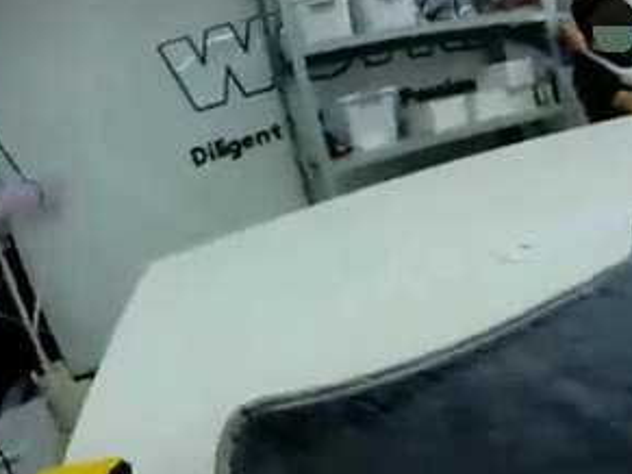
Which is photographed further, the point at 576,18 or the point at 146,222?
the point at 146,222

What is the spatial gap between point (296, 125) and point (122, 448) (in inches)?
95.42

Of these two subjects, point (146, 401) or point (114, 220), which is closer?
point (146, 401)

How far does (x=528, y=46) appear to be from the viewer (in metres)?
2.837

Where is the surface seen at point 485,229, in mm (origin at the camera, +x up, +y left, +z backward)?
(11, -207, -540)

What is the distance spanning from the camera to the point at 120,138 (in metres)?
2.354

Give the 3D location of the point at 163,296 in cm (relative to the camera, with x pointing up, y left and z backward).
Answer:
(-8.8, 23.7, -68.3)

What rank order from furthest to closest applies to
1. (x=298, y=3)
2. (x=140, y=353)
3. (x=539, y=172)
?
(x=298, y=3), (x=539, y=172), (x=140, y=353)

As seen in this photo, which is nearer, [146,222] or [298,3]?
[298,3]

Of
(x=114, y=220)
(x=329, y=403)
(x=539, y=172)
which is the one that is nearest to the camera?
(x=329, y=403)

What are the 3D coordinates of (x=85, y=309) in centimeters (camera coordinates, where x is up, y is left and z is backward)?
(-38.9, 133.5, -239.2)

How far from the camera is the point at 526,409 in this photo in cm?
21.7

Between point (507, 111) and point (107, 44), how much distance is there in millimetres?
2259

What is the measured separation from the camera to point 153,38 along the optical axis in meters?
2.325

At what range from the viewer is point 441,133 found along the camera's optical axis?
2.226 meters

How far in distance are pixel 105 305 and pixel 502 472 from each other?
2.615 m

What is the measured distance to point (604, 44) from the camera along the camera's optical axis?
1374 mm

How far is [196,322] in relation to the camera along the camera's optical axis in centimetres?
53.6

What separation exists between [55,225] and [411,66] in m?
2.302

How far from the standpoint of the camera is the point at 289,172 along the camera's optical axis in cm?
268.4

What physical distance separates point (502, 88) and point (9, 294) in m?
2.876

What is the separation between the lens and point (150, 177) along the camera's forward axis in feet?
8.056

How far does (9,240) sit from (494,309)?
102.58 inches
